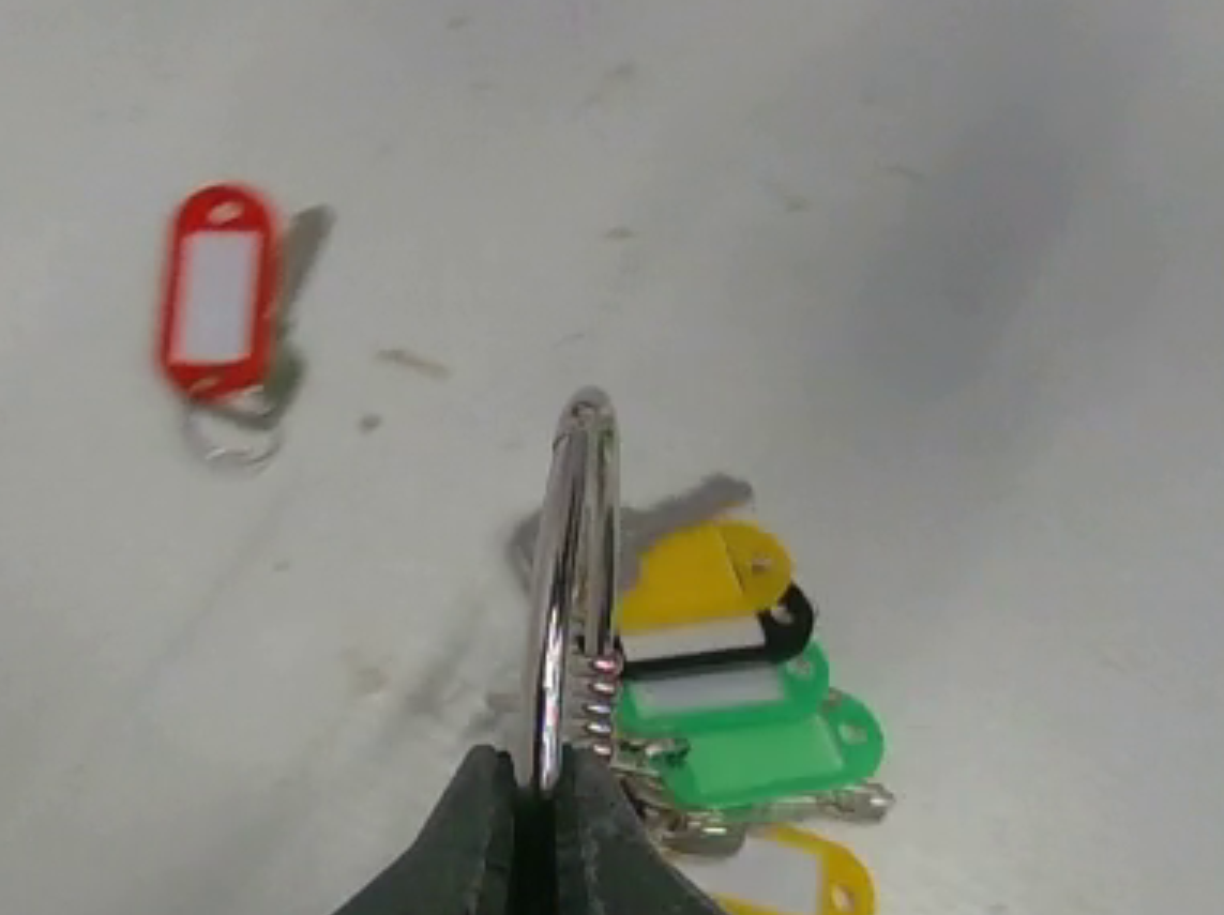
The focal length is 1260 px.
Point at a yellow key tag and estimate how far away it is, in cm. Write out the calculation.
Location: (721, 569)
Edge pixels: (638, 582), (788, 562)
Span in pixels = √((788 − 638)² + (582 − 562)²) = 151 px
Actual span ≈ 3.2 cm
Distance from the camera = focal length × actual span ÷ span in pixels = 1260 × 3.2 ÷ 151 = 26.7 cm
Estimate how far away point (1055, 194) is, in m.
0.30
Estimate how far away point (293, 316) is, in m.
0.26
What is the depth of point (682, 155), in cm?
28.8
